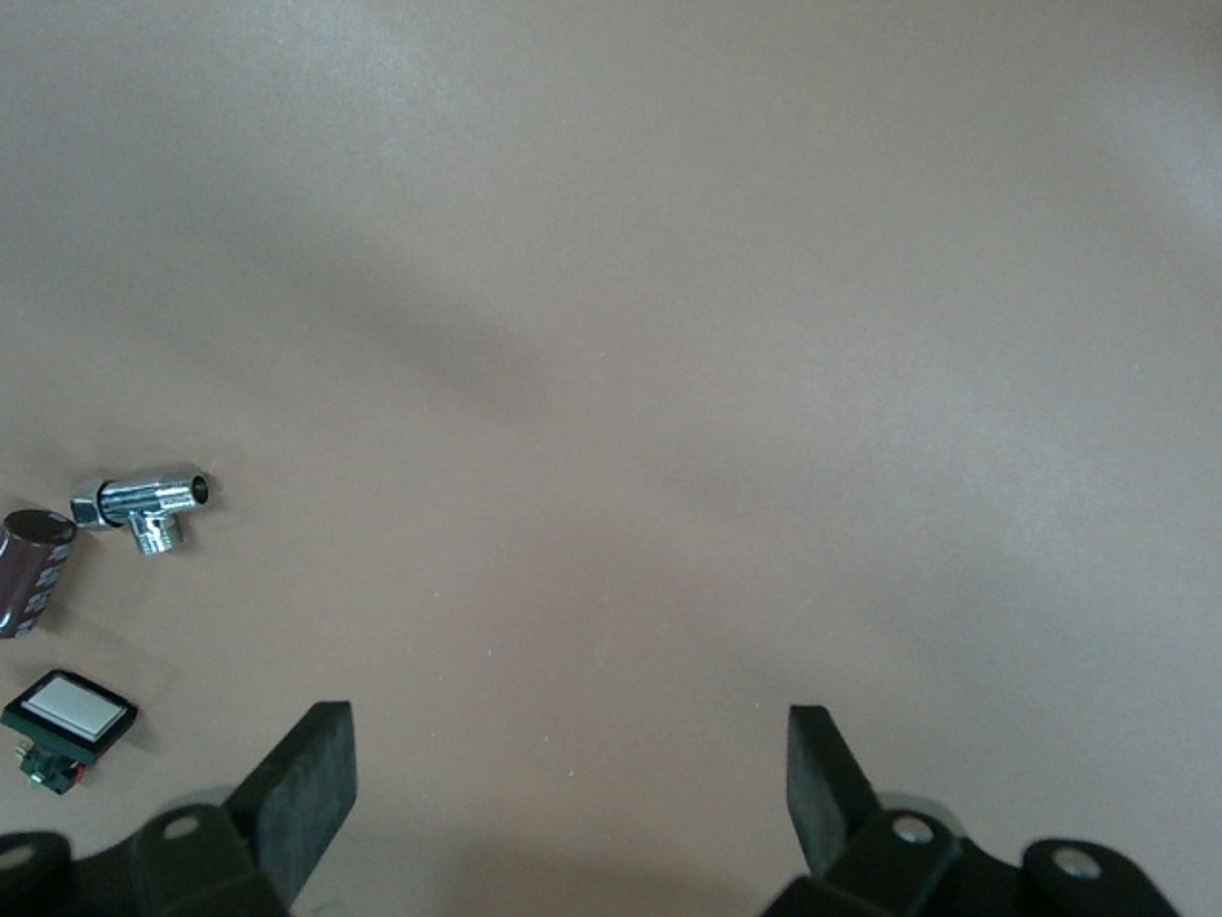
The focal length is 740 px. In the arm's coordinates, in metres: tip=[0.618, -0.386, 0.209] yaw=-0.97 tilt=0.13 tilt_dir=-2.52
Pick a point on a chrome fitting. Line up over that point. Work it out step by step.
Chrome fitting: pixel (151, 509)
Going straight down, the gripper lands at: (595, 498)
Offset right in the image: about -0.216 m
Offset up in the image: about 0.003 m
Image right, in the arm's axes = (cos(yaw), sin(yaw)) = (cos(-0.97), sin(-0.97)) = (0.565, -0.825)
Image up, in the arm's axes = (-sin(yaw), cos(yaw)) = (0.825, 0.565)
Move = offset right * image right + offset up * image up = -0.216 * (0.565, -0.825) + 0.003 * (0.825, 0.565) = (-0.120, 0.180) m
Target = tip + move = (0.618, -0.386) + (-0.120, 0.180) = (0.498, -0.206) m
Length of the move = sqrt((-0.120)^2 + 0.180^2) = 0.216 m
Lined up already (within 0.02 m)? 0.216 >= 0.02, so no
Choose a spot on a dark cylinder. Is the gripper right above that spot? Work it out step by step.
Dark cylinder: pixel (37, 570)
Going straight down, the gripper lands at: (595, 498)
Offset right in the image: about -0.278 m
Offset up in the image: about -0.028 m
Image right, in the arm's axes = (cos(yaw), sin(yaw)) = (cos(-0.97), sin(-0.97)) = (0.565, -0.825)
Image up, in the arm's axes = (-sin(yaw), cos(yaw)) = (0.825, 0.565)
Move = offset right * image right + offset up * image up = -0.278 * (0.565, -0.825) + (-0.028) * (0.825, 0.565) = (-0.180, 0.214) m
Target = tip + move = (0.618, -0.386) + (-0.180, 0.214) = (0.438, -0.172) m
Length of the move = sqrt((-0.180)^2 + 0.214^2) = 0.280 m
Lined up (within 0.02 m)? 0.280 >= 0.02, so no
